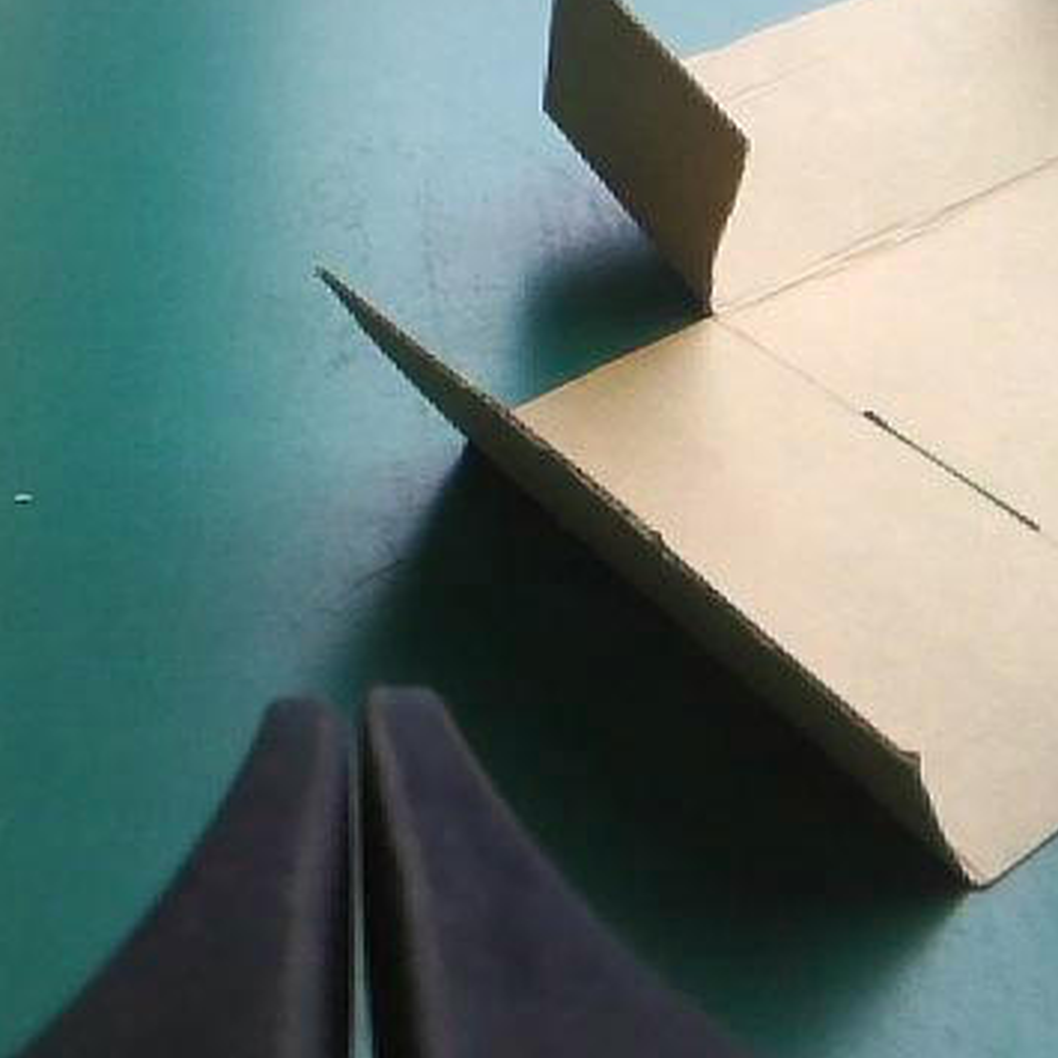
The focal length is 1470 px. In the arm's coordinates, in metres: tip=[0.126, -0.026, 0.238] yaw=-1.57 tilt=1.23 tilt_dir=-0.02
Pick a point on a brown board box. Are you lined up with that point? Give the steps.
Brown board box: at (961, 475)
Spot straight below the gripper: below the picture
Offset right in the picture: about 0.185 m
Offset up in the picture: about 0.230 m
Picture right, in the arm's axes = (cos(yaw), sin(yaw)) = (cos(-1.57), sin(-1.57)) = (0.001, -1.000)
Picture up, in the arm's axes = (-sin(yaw), cos(yaw)) = (1.000, 0.001)
Move = offset right * picture right + offset up * picture up = 0.185 * (0.001, -1.000) + 0.230 * (1.000, 0.001) = (0.230, -0.185) m
Goal = tip + move = (0.126, -0.026) + (0.230, -0.185) = (0.356, -0.211) m
Distance to move = sqrt(0.230^2 + (-0.185)^2) = 0.295 m
Lined up (within 0.02 m)? 0.295 >= 0.02, so no
